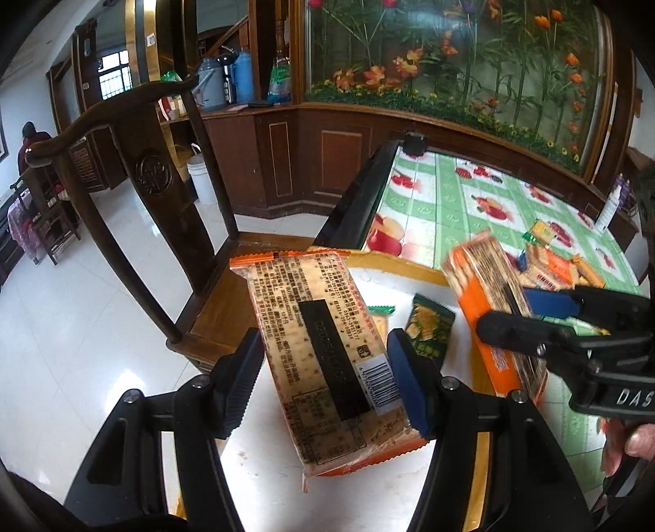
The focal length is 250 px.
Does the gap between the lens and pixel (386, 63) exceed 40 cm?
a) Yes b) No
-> a
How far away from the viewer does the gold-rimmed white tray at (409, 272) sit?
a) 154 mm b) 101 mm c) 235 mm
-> c
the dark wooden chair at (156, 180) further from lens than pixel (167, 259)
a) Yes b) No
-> b
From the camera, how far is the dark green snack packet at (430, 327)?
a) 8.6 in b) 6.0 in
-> a
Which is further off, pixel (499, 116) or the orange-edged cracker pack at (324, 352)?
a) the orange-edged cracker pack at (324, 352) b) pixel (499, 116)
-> b
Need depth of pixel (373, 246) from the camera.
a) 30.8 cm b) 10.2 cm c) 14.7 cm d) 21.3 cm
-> a
